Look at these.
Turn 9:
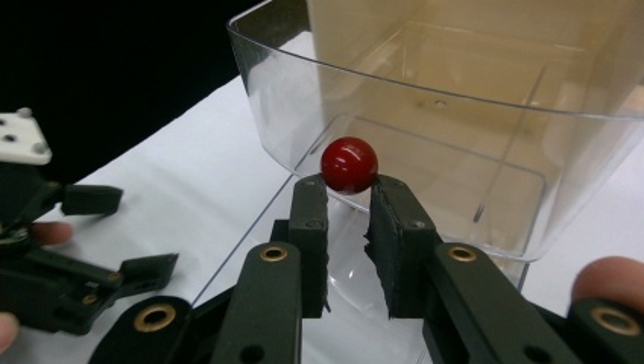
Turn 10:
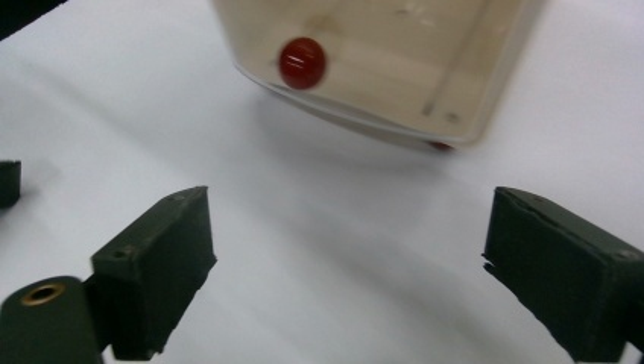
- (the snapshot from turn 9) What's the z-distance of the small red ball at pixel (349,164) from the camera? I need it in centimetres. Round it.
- 10 cm
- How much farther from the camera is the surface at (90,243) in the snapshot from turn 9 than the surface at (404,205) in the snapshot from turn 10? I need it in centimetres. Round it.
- 12 cm
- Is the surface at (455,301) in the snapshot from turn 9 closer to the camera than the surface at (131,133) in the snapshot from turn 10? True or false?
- true
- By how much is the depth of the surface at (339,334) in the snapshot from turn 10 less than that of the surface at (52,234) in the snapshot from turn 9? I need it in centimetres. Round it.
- 11 cm
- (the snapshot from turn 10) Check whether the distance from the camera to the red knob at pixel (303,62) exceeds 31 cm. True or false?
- false
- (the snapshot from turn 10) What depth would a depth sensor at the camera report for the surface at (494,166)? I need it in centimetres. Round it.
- 14 cm
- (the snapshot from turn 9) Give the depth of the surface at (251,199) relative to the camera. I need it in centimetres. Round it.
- 28 cm
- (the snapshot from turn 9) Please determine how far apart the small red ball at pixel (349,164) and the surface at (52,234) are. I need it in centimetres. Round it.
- 24 cm
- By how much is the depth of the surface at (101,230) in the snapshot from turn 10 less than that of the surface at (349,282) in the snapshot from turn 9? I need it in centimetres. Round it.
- 6 cm
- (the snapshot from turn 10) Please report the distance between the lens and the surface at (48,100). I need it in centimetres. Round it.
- 21 cm
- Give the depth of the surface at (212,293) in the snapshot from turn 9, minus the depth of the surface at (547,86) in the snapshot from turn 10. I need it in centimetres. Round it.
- 6 cm
